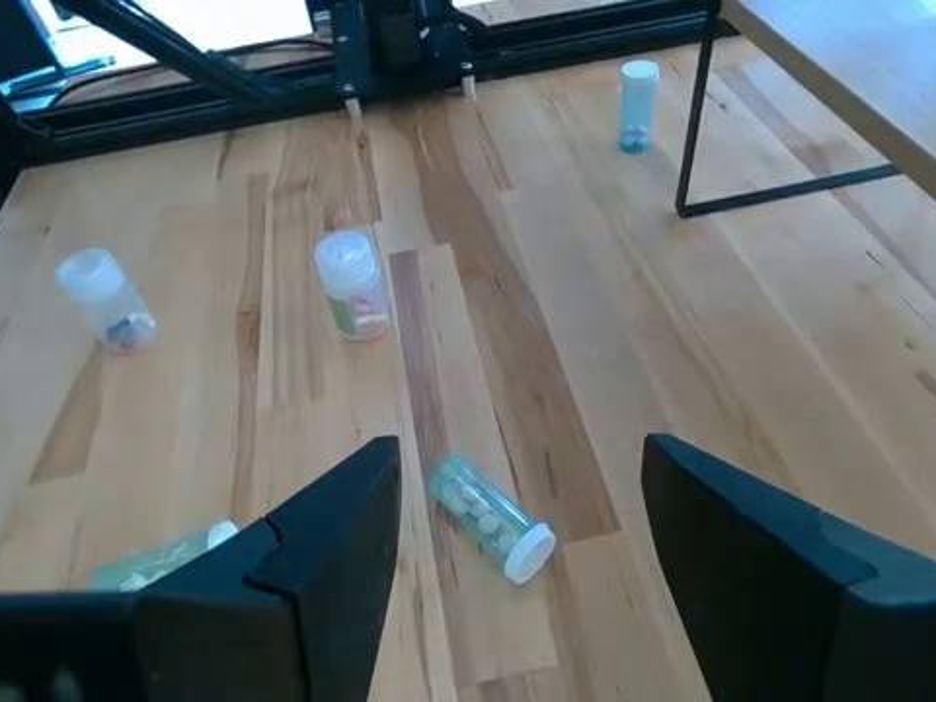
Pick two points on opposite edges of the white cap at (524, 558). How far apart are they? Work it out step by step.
Actual span ≈ 2.8 cm
Edge pixels: (509, 578), (549, 528)
Span in pixels = √((549 - 509)² + (578 - 528)²) = 64 px
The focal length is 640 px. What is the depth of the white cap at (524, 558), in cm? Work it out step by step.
Distance = focal length · actual span / span in pixels = 640 · 2.8 / 64 = 28.0 cm
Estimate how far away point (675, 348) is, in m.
0.361
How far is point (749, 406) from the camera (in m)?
0.331
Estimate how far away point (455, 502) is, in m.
0.298
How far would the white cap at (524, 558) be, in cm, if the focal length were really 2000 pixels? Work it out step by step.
Distance = focal length · actual span / span in pixels = 2000 · 2.8 / 64 = 87.5 cm
